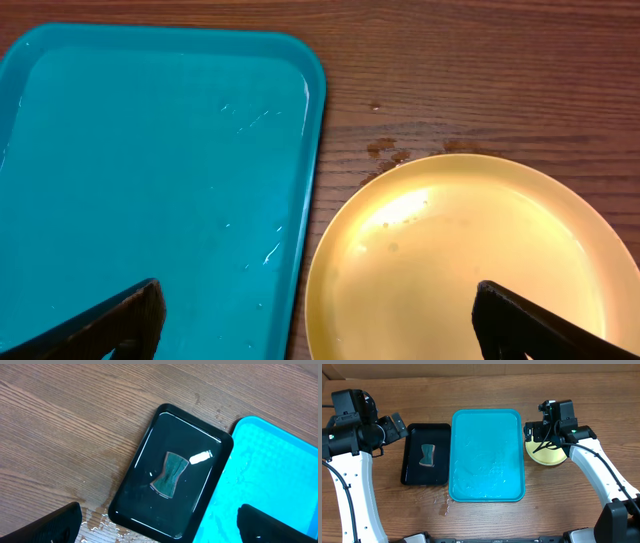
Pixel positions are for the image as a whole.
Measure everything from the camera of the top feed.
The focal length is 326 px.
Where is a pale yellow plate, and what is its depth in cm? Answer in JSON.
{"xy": [471, 261], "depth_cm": 20.9}
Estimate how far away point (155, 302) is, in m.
0.091
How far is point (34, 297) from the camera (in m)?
0.263
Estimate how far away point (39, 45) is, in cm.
30.3
